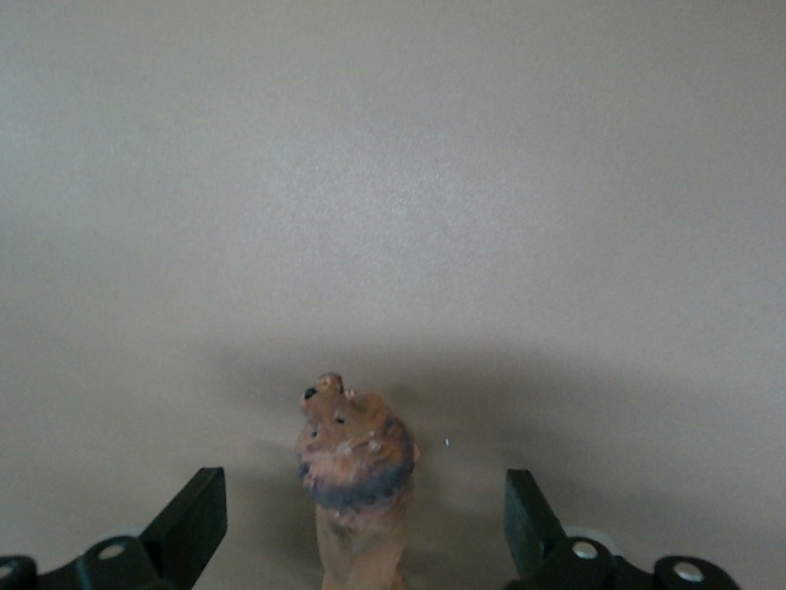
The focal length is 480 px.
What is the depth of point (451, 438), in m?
0.20
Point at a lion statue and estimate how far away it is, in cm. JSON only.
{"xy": [354, 473], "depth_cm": 13.3}
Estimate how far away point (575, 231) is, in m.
0.19
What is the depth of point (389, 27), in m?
0.20
